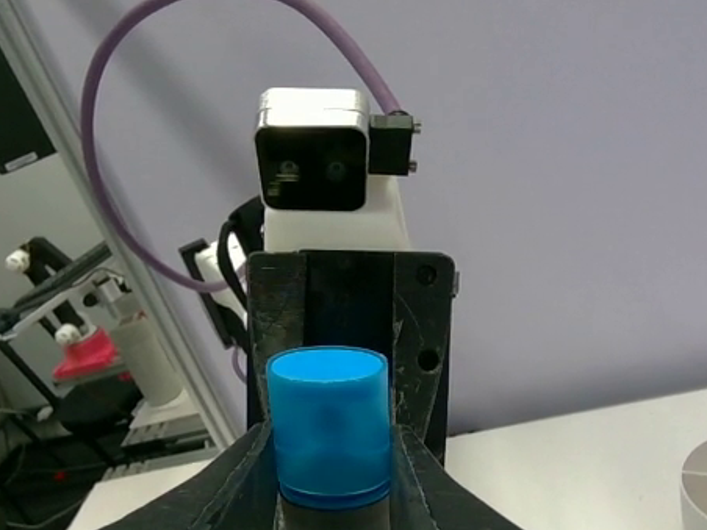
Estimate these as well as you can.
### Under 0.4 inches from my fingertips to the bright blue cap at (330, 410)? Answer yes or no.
no

